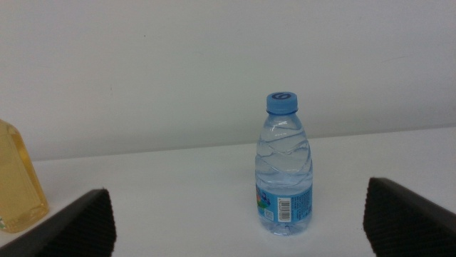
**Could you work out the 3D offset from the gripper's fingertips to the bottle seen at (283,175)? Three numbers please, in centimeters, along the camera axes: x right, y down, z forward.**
(5.6, 1.5, 21.4)

